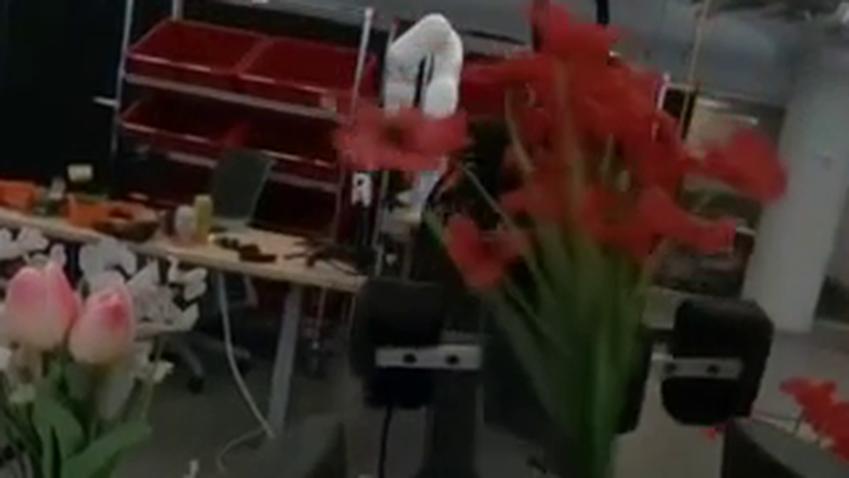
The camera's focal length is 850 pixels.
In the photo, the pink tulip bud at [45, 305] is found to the left of the gripper.
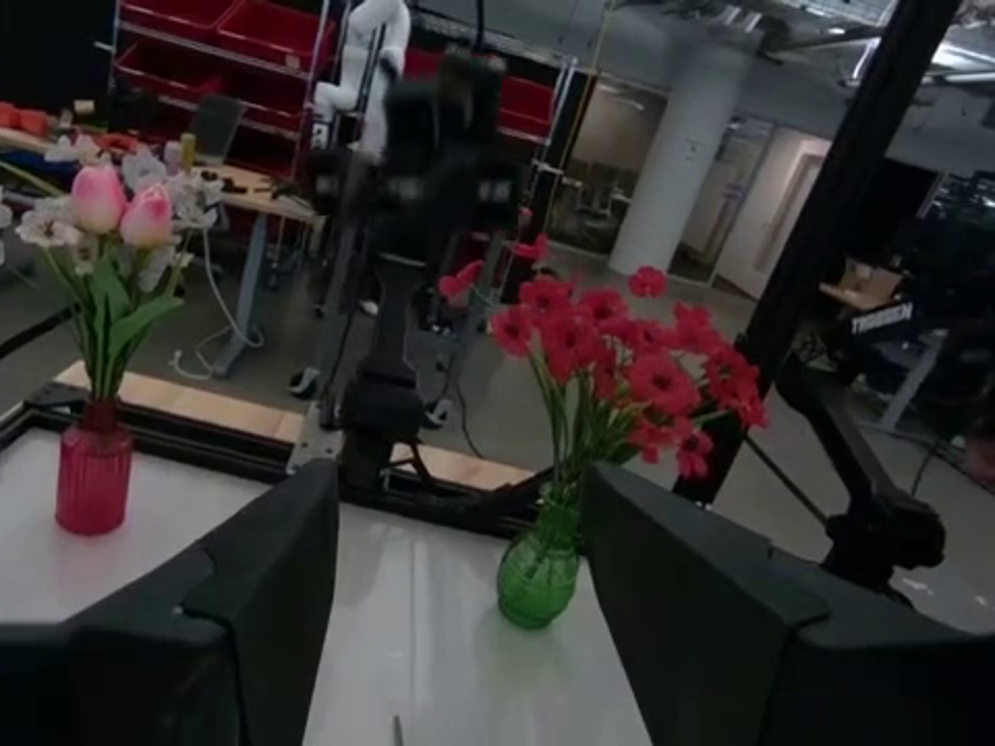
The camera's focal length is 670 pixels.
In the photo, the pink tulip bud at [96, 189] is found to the left of the gripper.
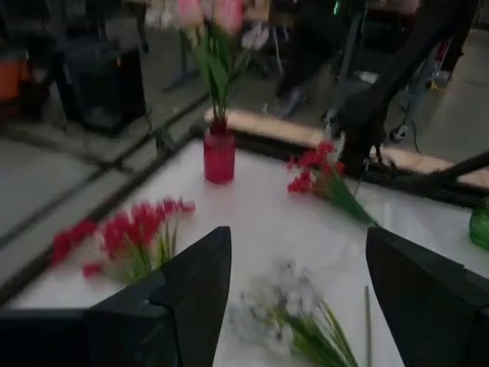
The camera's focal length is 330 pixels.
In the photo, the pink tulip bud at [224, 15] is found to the left of the gripper.
